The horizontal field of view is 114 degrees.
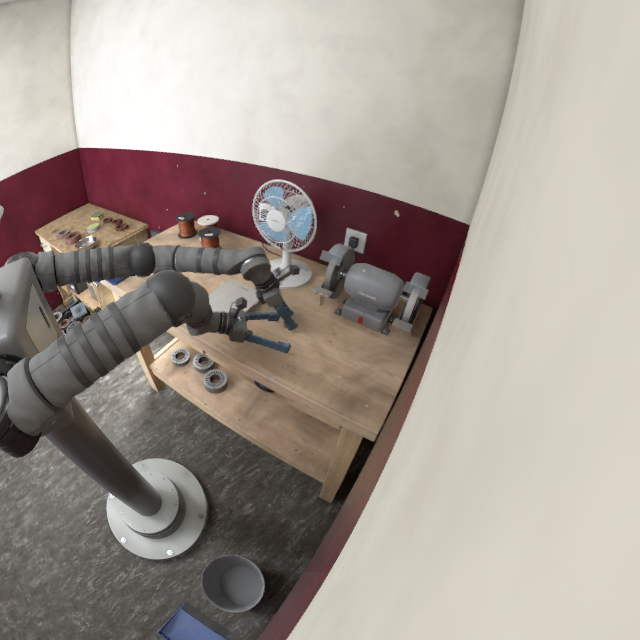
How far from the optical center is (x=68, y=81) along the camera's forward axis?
1.390m

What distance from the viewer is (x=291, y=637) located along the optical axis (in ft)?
0.581

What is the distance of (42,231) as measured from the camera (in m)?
1.742

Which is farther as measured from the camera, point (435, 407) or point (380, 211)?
point (380, 211)

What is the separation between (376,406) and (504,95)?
3.231 feet

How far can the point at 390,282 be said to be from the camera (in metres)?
0.980

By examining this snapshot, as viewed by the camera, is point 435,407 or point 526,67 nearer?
point 435,407

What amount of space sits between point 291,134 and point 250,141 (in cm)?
20.7

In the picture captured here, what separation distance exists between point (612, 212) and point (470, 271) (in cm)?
33.4

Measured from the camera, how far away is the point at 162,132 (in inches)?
52.81

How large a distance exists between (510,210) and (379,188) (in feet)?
3.114

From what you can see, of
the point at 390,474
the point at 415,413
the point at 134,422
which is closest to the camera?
the point at 390,474

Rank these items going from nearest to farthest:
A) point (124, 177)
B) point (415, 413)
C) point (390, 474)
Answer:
point (390, 474), point (415, 413), point (124, 177)

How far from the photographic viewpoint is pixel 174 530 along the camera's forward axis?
3.742 feet

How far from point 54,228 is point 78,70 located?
4.005ft

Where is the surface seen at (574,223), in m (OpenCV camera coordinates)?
(0.066, -0.025, 0.062)

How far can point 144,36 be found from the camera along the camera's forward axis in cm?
101.1

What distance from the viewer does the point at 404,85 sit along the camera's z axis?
78.8cm

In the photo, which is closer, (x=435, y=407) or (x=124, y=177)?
(x=435, y=407)

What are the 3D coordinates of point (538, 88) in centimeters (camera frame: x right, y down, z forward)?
(16.1, -17.1, 15.3)

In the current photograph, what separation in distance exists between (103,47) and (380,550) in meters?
2.471

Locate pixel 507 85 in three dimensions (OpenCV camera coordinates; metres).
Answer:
(0.541, -0.677, 0.637)

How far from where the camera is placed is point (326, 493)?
1345mm
